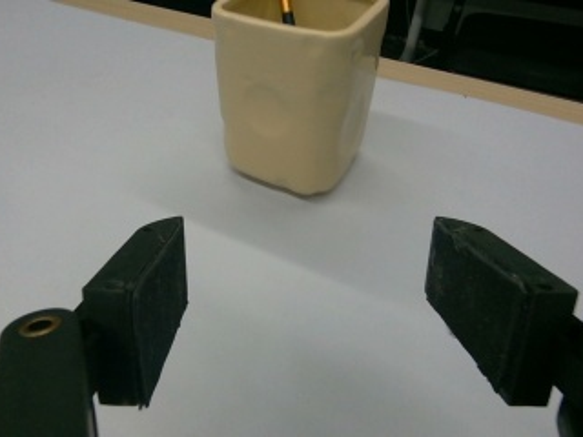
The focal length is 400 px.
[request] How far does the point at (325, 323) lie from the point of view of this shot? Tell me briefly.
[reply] Roughly 204mm.
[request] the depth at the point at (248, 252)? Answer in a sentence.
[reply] The depth is 234mm.
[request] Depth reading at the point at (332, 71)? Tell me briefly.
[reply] 197mm.
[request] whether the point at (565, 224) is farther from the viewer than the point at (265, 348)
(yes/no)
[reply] Yes
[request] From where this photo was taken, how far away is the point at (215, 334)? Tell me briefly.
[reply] About 197mm from the camera.
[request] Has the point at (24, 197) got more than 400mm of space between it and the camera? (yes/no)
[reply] No
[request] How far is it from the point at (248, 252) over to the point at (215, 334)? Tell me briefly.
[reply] Close to 55mm.
